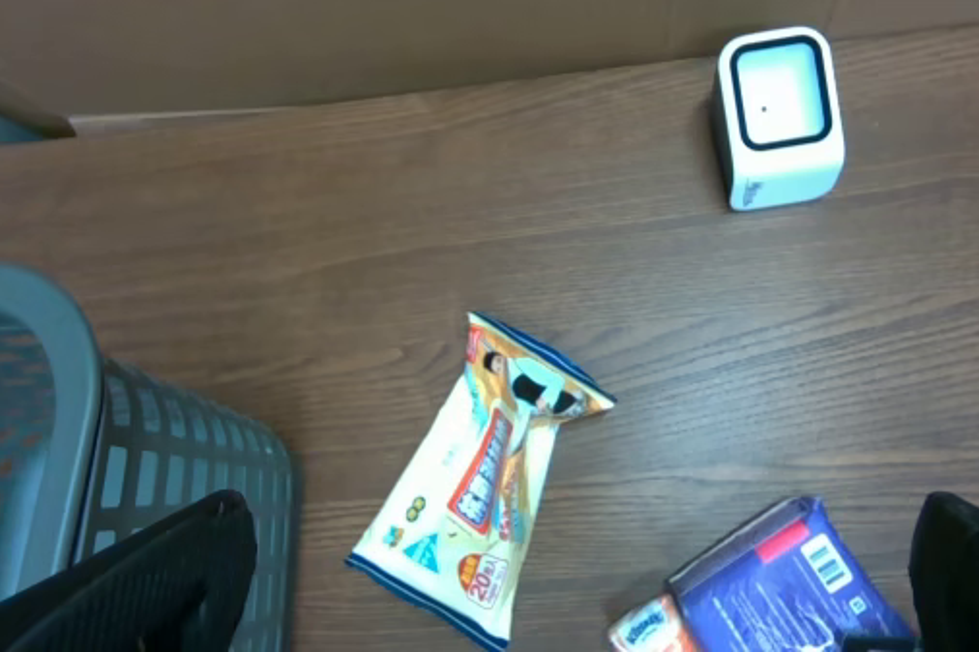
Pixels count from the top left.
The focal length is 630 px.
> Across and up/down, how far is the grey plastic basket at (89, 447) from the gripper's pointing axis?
Left 19.1 cm, then down 8.8 cm.
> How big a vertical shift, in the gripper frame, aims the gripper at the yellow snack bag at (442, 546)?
Down 29.1 cm.
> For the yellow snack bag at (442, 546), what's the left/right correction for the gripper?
Left 9.5 cm.
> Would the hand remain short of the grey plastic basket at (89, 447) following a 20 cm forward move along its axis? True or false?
False.
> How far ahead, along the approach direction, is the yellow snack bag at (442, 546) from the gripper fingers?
26.5 cm.
